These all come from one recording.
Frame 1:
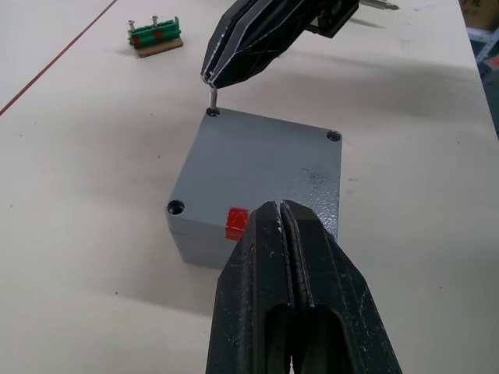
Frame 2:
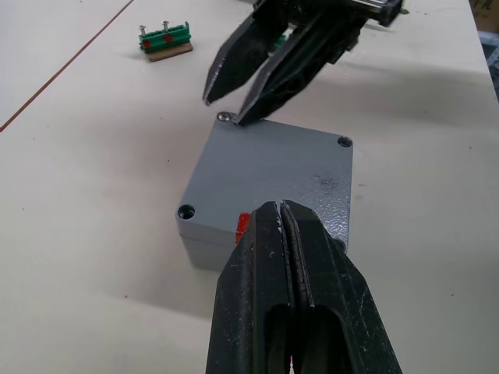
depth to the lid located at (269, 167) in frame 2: 5.8 in
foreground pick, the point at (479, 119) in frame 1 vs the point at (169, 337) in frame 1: the point at (169, 337) in frame 1
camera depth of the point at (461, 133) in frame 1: 10.0 in
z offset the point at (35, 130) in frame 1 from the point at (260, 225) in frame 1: 5.6 in
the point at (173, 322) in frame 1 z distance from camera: 6.1 in
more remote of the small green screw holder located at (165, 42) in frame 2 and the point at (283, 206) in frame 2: the small green screw holder located at (165, 42) in frame 2
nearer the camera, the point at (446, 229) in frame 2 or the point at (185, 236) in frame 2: the point at (185, 236) in frame 2
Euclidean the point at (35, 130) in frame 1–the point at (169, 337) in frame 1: 6.9 in
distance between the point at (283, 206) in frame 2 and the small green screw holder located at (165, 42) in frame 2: 9.8 in
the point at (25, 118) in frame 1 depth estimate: 8.8 in
